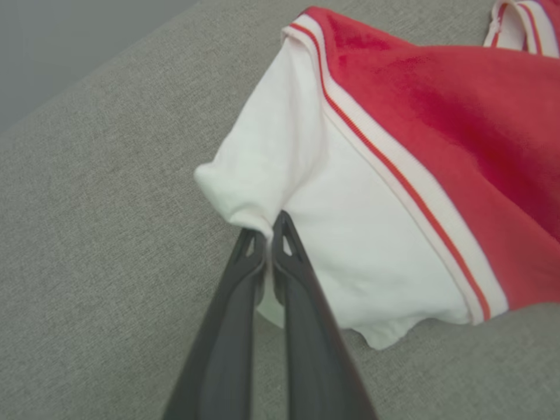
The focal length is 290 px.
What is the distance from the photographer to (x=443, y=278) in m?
0.13

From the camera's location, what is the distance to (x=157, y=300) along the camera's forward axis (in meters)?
0.16

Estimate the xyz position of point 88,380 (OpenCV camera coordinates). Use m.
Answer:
(-0.108, 0.096, 0.152)

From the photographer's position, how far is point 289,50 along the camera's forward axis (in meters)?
0.12

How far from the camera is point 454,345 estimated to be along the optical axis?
0.481 ft

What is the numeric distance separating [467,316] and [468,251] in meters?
0.03

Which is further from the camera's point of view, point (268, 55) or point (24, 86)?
point (24, 86)

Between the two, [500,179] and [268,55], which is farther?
[268,55]

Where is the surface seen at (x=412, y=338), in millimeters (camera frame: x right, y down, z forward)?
(66, 64, 148)

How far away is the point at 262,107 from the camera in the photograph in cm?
11.1

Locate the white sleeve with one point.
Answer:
(293,192)

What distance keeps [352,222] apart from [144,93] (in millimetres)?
174

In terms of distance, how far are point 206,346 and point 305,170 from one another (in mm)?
79

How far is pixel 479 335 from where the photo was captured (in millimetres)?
147

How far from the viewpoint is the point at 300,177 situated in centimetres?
11.7

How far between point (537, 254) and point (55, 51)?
0.55 metres

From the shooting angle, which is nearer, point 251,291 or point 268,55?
point 251,291

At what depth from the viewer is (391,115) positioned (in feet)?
0.46
